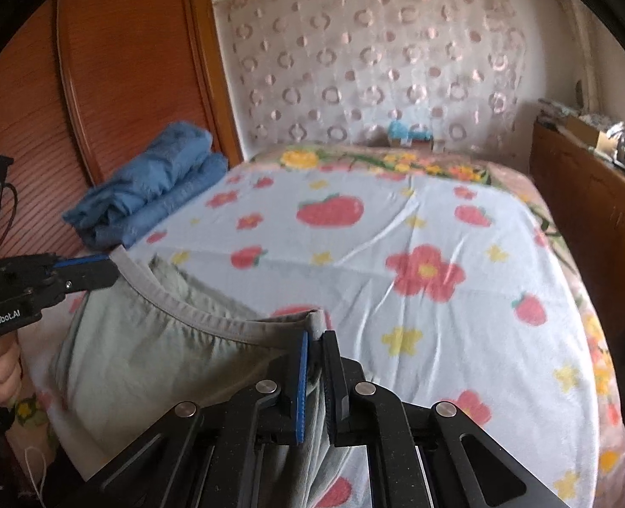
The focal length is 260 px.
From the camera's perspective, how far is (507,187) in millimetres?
877

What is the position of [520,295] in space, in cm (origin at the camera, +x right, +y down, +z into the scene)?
(17.2, 3.1, 16.4)

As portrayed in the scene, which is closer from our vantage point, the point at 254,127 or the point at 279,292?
the point at 279,292

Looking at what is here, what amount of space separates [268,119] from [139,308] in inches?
86.37

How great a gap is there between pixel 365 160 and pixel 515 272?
3.658 feet

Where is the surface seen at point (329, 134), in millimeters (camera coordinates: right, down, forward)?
(136, -954, 1942)

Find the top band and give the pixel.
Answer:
(201, 314)

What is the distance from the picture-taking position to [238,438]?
0.168ft

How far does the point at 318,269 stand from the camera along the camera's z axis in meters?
0.221

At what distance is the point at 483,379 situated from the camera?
12.2 centimetres

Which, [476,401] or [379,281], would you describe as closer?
[476,401]

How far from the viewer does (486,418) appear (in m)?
0.102

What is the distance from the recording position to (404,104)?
63.37 inches

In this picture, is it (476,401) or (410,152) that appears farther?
(410,152)

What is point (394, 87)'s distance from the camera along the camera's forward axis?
1554 millimetres

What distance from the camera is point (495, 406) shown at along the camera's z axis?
0.346 feet

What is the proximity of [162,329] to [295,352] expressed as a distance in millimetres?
110

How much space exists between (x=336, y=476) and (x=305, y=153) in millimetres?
1389
